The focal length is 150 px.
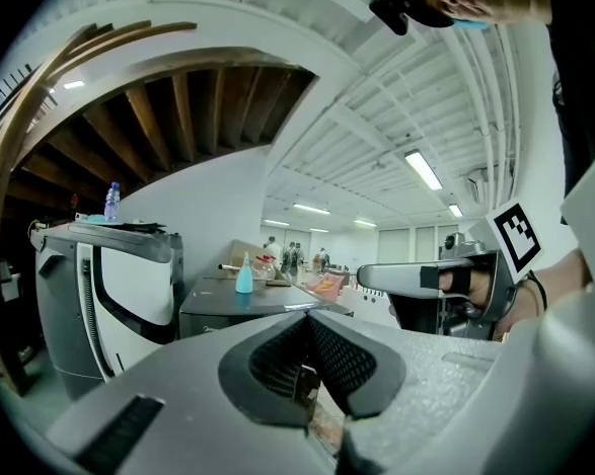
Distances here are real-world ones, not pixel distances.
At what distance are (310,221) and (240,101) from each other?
13.955ft

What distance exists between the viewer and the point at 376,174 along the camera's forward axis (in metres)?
2.575

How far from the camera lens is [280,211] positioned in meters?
4.885

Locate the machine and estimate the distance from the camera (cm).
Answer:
[228,308], 51.3 cm

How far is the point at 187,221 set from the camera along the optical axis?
5.200ft

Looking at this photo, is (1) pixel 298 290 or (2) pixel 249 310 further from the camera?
(1) pixel 298 290

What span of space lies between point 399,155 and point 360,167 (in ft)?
2.693

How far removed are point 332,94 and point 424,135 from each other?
1.100m

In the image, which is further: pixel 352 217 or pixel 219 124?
pixel 352 217

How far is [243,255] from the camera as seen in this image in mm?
1825

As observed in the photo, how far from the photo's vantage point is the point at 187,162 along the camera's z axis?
1502mm

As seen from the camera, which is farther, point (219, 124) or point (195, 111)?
point (219, 124)

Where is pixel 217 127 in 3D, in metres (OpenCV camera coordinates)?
(-0.815, -1.088, 1.218)

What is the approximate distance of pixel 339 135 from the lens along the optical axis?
1.796 metres

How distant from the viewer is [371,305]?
2809mm

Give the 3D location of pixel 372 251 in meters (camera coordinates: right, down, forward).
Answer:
(2.601, 0.514, 4.932)

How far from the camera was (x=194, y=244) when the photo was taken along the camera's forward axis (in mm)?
1633

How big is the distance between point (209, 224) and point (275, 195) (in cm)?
299.7
